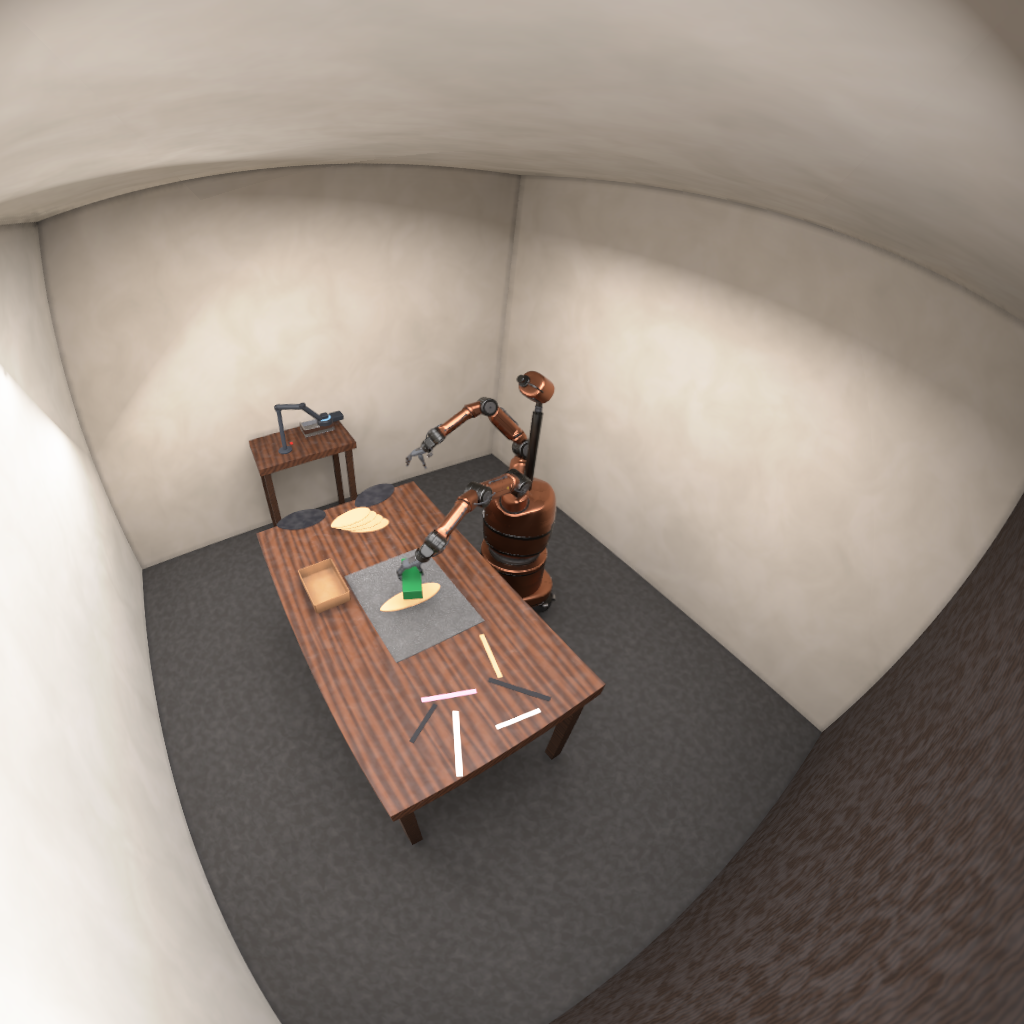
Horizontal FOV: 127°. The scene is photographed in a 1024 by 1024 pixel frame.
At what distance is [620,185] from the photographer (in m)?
2.31

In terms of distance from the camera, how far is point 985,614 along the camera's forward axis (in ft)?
3.27

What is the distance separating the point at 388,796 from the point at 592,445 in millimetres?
2686

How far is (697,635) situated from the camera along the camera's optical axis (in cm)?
290.9

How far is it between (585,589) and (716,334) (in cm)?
188.4

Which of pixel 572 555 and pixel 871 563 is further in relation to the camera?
pixel 572 555

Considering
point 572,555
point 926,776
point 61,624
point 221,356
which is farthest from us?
point 572,555

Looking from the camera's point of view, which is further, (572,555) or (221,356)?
(572,555)

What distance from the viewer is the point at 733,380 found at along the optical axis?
2.25m

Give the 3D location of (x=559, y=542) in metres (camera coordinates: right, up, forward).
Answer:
(0.366, -0.235, 3.538)

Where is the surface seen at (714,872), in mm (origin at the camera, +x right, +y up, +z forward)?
(1010, -1798, 1648)

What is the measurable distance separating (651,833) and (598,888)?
0.40 metres

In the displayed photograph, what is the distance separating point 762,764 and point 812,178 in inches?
109.45

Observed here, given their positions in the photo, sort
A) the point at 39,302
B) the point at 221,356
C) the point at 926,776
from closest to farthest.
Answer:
the point at 926,776 < the point at 39,302 < the point at 221,356

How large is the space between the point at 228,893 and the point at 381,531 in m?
2.03

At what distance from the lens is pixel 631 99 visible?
606mm

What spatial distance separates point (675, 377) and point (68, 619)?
3.38 metres

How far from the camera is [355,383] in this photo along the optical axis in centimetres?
317.1

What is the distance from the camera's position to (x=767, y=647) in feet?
8.33

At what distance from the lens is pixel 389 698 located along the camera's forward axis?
157.6cm

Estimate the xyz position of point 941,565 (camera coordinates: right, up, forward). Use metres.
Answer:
(2.063, -0.257, 1.523)

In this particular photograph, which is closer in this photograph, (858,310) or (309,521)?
(858,310)

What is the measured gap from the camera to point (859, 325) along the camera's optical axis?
1.58 meters
